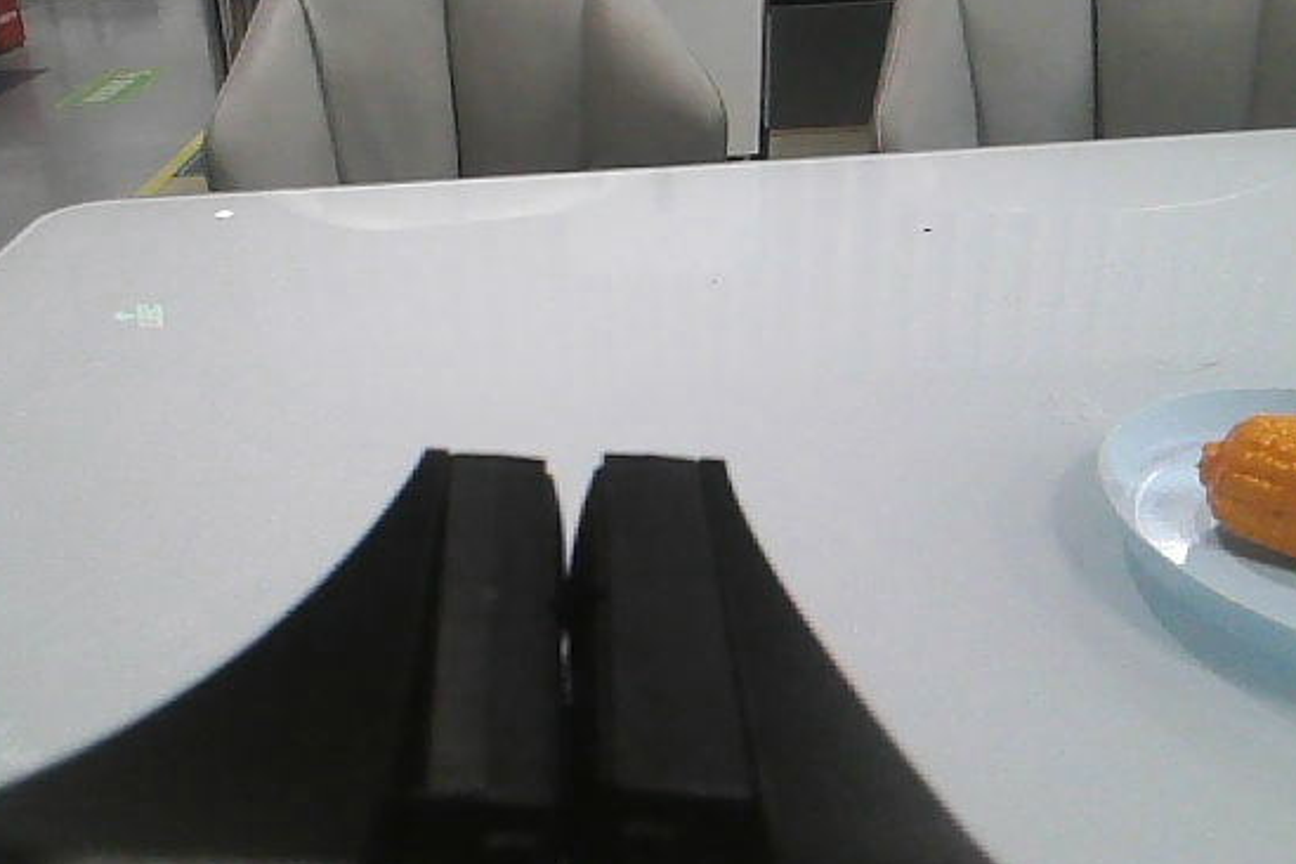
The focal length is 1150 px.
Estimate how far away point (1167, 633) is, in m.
0.386
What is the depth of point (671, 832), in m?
0.068
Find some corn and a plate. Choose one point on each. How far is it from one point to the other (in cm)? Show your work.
Corn: pixel (1278, 485), depth ≈ 40.6 cm
Plate: pixel (1164, 499), depth ≈ 45.5 cm
Offset across the image ≈ 2.1 cm
Depth offset = 45.5 - 40.6 = 4.9 cm
Distance = √(offset across the image² + depth offset²) = √(2.1² + 4.9²) = 5.3 cm
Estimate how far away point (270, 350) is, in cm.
63.1
